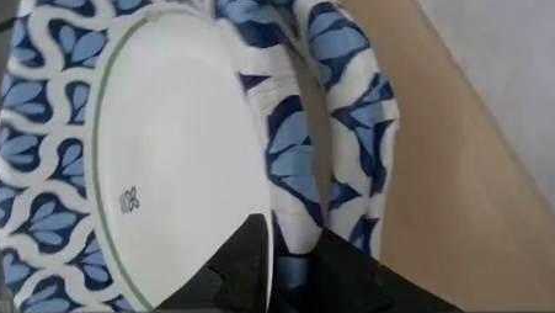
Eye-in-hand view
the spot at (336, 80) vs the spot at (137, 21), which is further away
spot at (137, 21)
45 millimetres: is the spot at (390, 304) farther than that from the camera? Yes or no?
yes
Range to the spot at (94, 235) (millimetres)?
184
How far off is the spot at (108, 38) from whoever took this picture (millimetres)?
173
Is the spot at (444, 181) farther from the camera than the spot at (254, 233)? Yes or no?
yes
